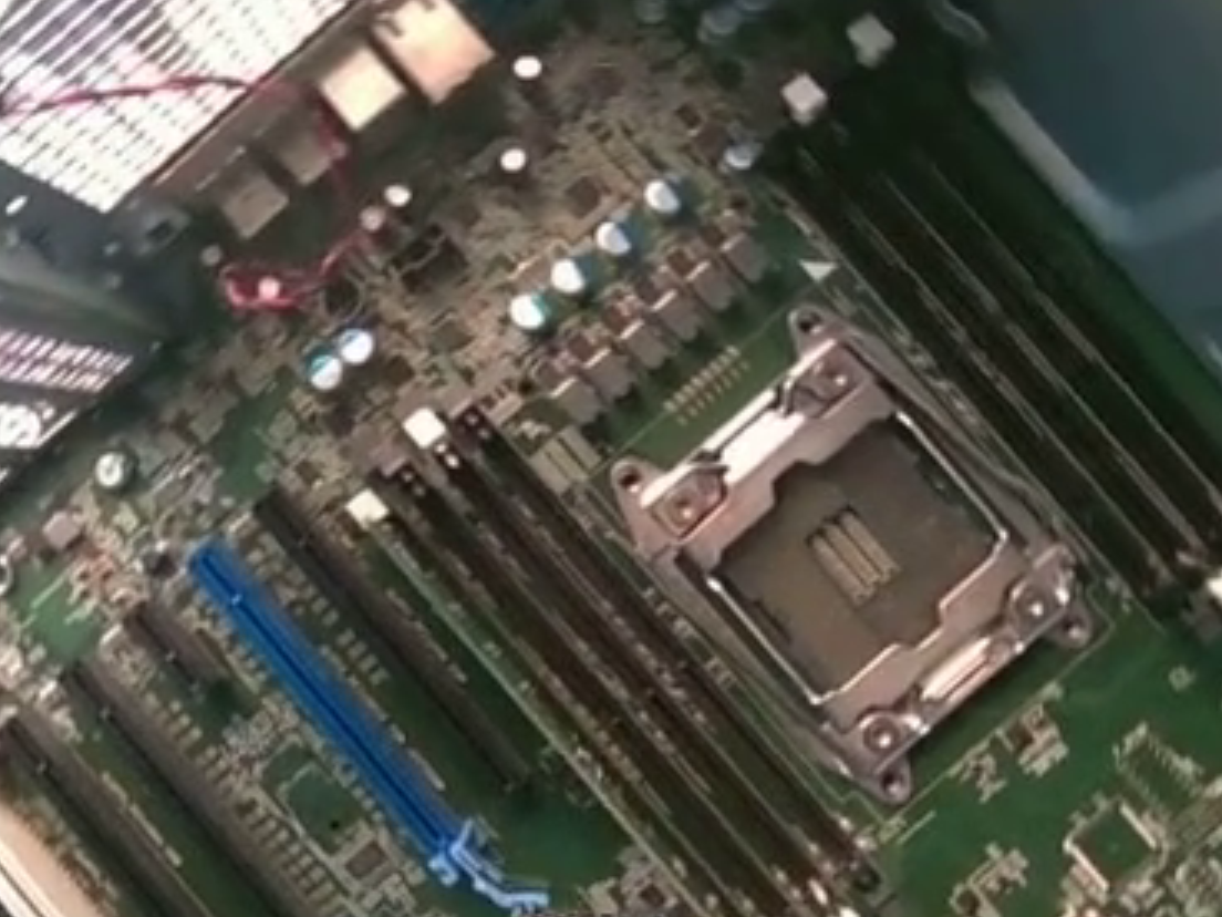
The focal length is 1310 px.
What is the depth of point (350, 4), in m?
0.280
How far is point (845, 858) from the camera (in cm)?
30.4
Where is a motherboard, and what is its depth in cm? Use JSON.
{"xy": [675, 500], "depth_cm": 30.5}
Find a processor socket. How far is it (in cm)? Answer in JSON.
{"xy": [845, 533], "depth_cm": 31.0}
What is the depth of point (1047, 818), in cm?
30.8
